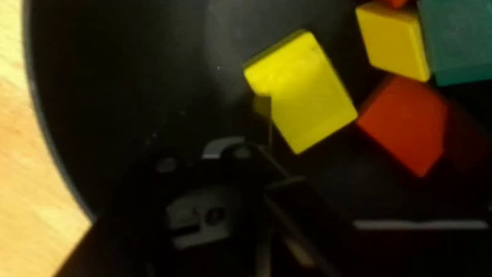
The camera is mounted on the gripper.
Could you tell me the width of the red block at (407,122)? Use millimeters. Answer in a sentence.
That'd be about 29 millimeters.

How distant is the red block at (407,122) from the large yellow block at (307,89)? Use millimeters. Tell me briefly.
Estimated: 40 millimeters.

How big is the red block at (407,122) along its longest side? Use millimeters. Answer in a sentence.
It measures roughly 42 millimeters.

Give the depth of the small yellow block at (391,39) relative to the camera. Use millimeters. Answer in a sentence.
I'd estimate 162 millimeters.

